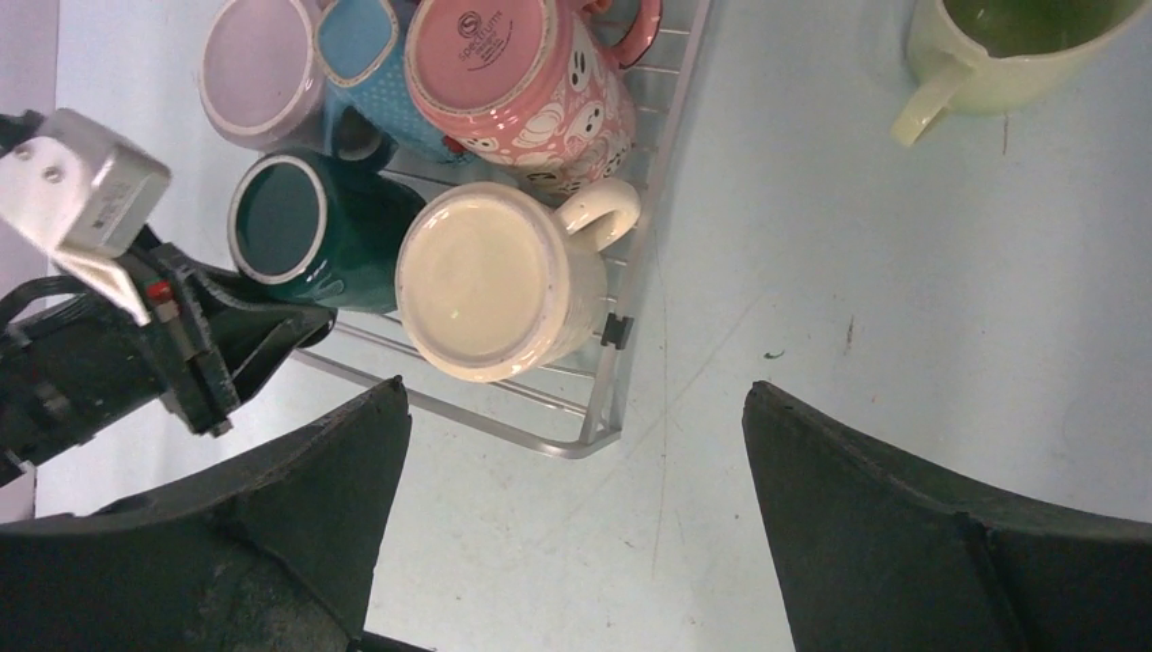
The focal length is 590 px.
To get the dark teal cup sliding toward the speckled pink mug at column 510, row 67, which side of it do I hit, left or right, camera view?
Left
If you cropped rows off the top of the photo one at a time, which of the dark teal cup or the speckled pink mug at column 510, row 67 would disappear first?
The speckled pink mug
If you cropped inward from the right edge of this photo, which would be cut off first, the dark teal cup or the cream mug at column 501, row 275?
The cream mug
